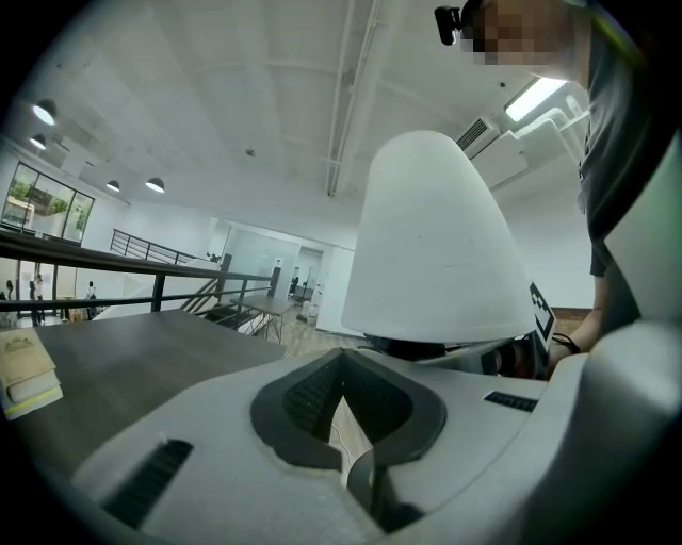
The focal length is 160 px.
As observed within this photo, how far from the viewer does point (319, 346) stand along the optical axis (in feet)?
10.628

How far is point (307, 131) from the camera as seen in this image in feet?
7.676

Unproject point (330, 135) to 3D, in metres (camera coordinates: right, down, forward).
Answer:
(-0.177, -2.196, 2.165)

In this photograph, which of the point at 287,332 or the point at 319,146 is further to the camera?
the point at 287,332

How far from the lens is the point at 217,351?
58.9cm

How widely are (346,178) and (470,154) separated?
2.421 meters

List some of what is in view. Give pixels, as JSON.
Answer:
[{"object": "shade", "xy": [432, 246]}]

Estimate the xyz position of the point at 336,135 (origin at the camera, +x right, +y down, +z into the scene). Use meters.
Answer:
(-0.094, -2.296, 2.266)

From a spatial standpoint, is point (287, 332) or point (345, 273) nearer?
point (287, 332)

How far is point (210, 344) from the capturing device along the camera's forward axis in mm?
618

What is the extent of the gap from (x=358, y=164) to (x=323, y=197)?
140.1cm

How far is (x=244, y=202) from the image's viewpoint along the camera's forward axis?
11.931 feet

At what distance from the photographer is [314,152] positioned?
2.870 metres

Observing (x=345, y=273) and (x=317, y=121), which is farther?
(x=345, y=273)

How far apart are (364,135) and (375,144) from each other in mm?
243

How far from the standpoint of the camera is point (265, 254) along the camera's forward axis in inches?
179.15

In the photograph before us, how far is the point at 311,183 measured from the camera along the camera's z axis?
396.9cm

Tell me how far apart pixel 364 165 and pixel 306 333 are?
4.027 meters
